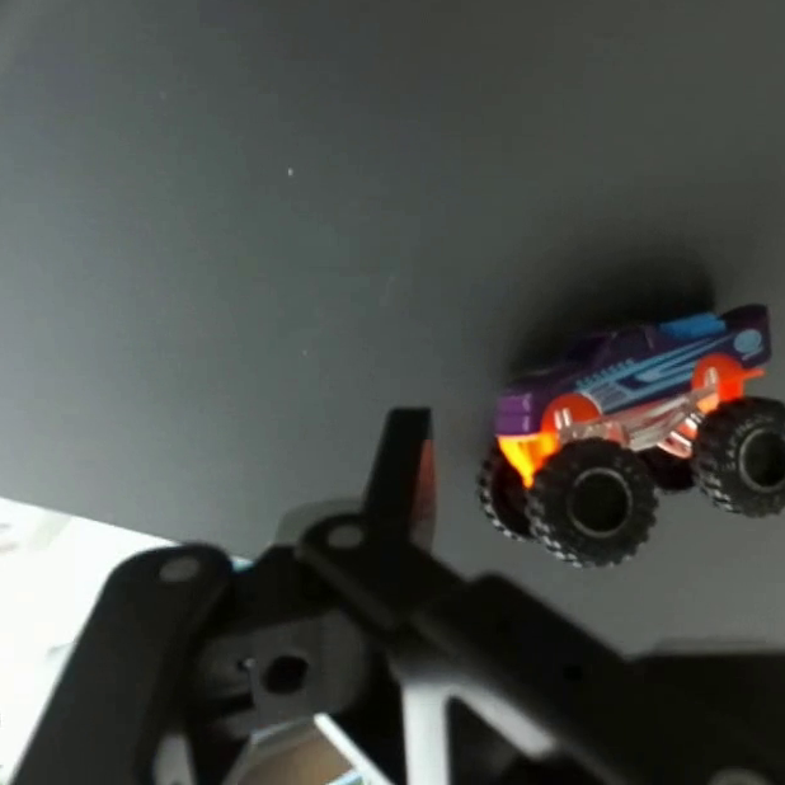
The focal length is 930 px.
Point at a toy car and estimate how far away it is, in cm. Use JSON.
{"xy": [629, 421], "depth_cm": 20.5}
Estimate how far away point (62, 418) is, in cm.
19.0
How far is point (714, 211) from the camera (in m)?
0.225
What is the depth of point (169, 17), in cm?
15.8
